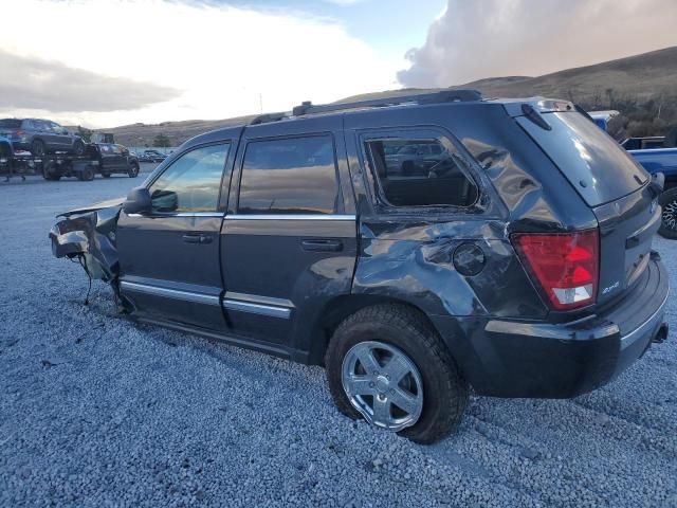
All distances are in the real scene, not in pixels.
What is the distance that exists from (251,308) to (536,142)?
6.47ft

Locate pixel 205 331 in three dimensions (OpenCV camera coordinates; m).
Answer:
(-1.00, 0.58, 3.55)

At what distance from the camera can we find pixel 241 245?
3078 millimetres

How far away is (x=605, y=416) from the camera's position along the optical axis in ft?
9.20

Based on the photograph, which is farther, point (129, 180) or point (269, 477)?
point (129, 180)

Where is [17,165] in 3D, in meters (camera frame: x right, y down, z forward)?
(-13.84, -3.81, 20.42)

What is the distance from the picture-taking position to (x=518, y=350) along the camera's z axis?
2217 mm

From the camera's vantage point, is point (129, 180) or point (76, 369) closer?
point (76, 369)

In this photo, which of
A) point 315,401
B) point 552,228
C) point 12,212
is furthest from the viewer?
point 12,212

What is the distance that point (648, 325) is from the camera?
2.42 metres

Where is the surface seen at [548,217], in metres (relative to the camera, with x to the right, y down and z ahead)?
(0.92, -0.16, 2.09)

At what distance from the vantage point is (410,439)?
104 inches

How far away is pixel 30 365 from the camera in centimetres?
369

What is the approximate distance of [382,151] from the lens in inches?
103

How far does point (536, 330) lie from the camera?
7.09 ft

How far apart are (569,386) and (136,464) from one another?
7.33ft

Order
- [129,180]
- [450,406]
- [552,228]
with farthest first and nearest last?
[129,180] > [450,406] > [552,228]

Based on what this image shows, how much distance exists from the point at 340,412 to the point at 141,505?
118cm

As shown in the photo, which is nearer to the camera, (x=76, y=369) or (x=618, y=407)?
(x=618, y=407)

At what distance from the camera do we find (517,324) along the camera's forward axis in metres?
2.19

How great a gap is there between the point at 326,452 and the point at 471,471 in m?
0.76

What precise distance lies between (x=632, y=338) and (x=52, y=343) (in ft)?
14.1

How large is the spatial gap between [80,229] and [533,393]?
13.4 feet
